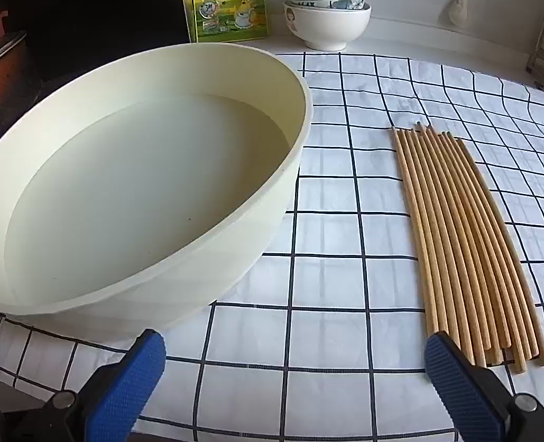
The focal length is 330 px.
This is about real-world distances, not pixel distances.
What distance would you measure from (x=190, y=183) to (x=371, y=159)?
0.15 metres

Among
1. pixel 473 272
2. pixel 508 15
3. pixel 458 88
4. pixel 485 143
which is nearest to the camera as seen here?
pixel 473 272

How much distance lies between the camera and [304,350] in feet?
0.56

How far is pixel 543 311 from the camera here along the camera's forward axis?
0.17m

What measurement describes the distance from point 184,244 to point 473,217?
0.21 metres

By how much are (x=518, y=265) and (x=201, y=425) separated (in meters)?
0.24

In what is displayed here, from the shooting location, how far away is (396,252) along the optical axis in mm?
208

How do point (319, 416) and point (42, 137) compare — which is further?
point (42, 137)

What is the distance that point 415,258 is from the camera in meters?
0.20

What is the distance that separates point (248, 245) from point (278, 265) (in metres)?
0.06

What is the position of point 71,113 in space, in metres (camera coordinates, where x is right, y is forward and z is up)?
(-0.216, 0.285, 0.117)

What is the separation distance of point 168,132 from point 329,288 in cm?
19.6

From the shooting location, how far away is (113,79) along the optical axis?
0.966 ft

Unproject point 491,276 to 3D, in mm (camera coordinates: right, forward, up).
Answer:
(152, 185, -37)

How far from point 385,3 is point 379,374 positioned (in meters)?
0.58

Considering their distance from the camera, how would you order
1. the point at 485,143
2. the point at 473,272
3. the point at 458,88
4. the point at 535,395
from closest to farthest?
1. the point at 535,395
2. the point at 473,272
3. the point at 485,143
4. the point at 458,88

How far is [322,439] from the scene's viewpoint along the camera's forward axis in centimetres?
13.2

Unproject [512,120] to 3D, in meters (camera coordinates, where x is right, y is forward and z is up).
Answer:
(0.312, 0.325, 0.140)

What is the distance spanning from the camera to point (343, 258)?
209 mm

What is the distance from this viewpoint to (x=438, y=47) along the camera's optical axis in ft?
1.60

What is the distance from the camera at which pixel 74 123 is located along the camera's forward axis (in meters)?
0.29

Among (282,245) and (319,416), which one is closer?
(319,416)

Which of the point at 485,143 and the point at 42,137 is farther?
the point at 485,143
